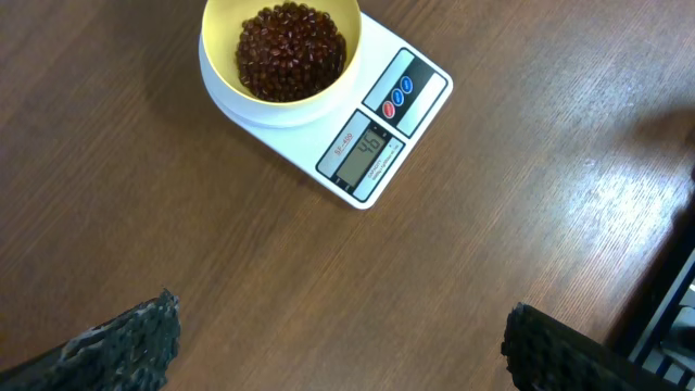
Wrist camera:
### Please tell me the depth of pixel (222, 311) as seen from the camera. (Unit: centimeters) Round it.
32 centimeters

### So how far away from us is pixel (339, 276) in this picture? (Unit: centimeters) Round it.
33 centimeters

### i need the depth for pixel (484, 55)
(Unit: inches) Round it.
14 inches

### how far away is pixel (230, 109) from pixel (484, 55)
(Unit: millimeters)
250 millimeters

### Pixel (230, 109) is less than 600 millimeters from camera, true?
yes

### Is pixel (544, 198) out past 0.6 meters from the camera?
no

